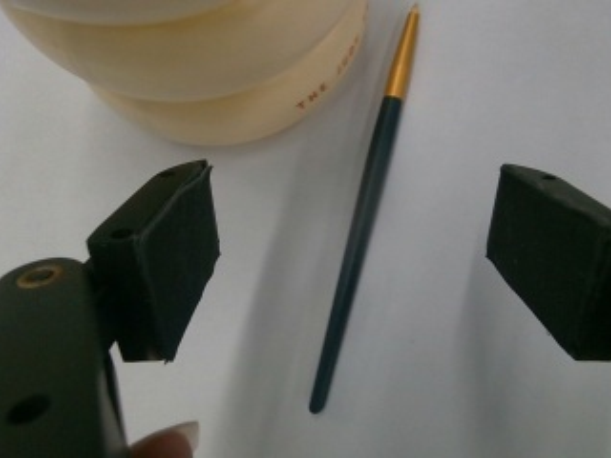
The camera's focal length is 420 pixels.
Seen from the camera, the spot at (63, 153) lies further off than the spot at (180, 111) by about 38 millimetres.
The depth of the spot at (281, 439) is 135 millimetres.
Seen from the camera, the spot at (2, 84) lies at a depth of 167 millimetres.
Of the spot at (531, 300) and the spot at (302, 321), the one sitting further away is the spot at (302, 321).
